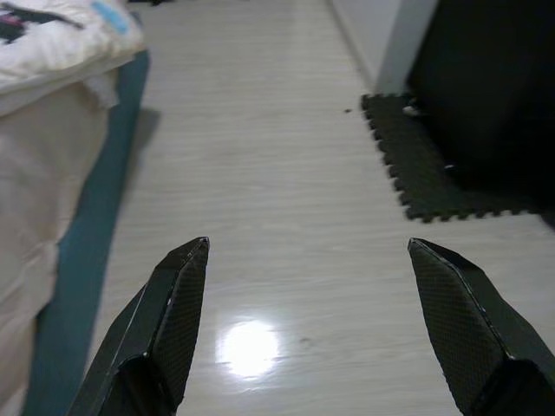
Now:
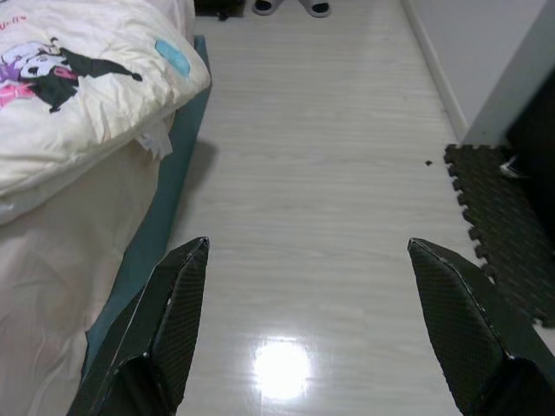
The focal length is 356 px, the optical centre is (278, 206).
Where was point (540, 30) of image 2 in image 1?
out of view
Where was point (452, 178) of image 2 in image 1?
[368, 122]
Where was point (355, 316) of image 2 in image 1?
[291, 231]
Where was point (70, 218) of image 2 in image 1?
[33, 135]
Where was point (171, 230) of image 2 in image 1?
[125, 181]
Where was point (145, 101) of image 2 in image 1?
[89, 45]
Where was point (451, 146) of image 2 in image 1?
[365, 96]
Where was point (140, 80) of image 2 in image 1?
[82, 28]
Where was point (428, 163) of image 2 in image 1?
[347, 111]
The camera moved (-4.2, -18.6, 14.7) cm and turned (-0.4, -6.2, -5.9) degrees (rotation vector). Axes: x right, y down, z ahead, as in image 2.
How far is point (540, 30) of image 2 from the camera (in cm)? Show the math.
Same point in image 1: out of view, so can't triangulate
Depth ≈ 81.2 cm
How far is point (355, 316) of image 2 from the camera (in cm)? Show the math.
Same point in image 1: (291, 231)
Lens distortion: small
Corrected for the turn = (291, 231) rotated by (0.4, 6.2, 5.9) degrees = (327, 232)
Shift in y = 232 − 316 = -84 px
Pixels from centre = 232 − 206 = 26 px
Depth = (focal length × move down − pixels from centre × move ahead) ÷ shift = (356 × (-18.6) − 26 × 14.7) ÷ (-84) = (-6621.6 − 382.2) ÷ (-84) = -7003.8 ÷ (-84) = 83.4 cm
